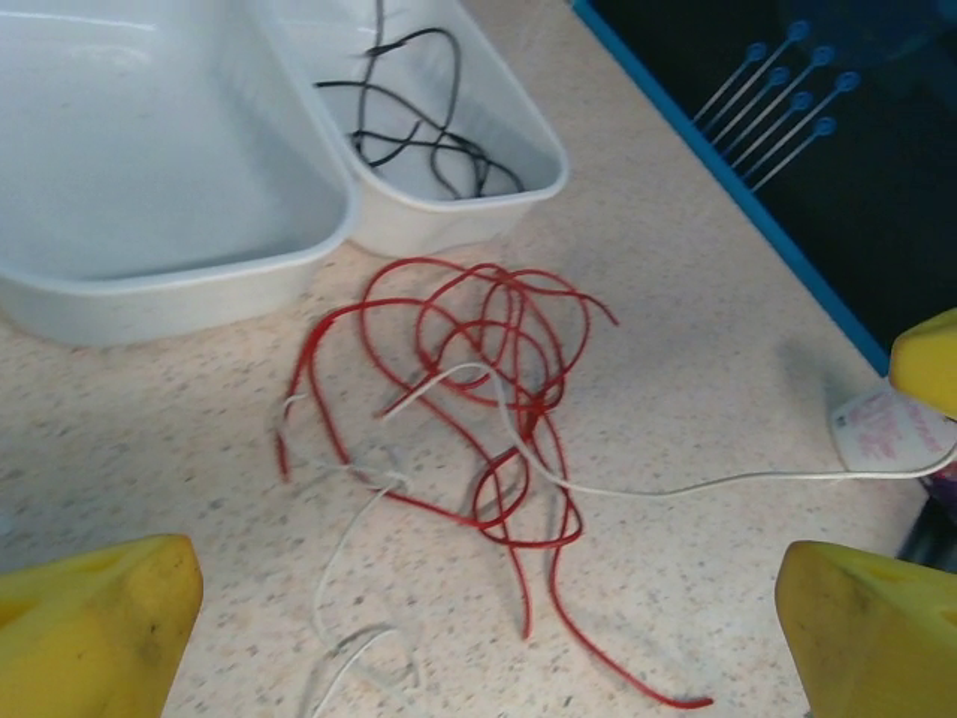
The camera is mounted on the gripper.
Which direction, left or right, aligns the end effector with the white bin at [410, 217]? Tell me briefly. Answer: Left for the white bin at [410, 217].
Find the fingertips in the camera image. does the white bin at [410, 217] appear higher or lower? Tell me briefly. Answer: In the camera image, the white bin at [410, 217] appears higher than the fingertips.
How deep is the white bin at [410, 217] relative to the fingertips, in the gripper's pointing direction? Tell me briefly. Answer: 25 centimeters in the pointing direction.
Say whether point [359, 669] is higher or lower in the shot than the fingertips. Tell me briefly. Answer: In the shot, point [359, 669] appears lower than the fingertips.
